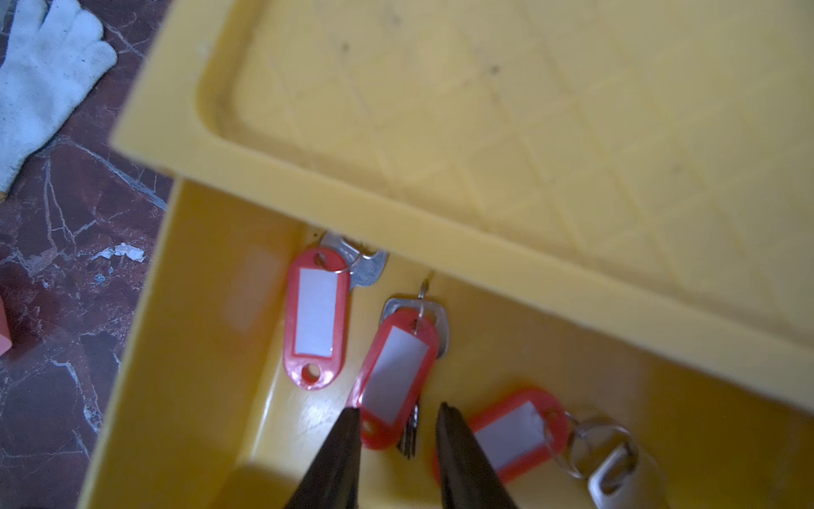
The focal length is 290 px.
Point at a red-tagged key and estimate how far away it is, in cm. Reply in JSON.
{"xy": [402, 352], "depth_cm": 10.0}
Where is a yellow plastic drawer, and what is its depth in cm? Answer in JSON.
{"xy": [213, 433], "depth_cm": 8.8}
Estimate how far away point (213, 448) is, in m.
0.091
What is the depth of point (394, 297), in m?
0.107
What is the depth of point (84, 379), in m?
0.270
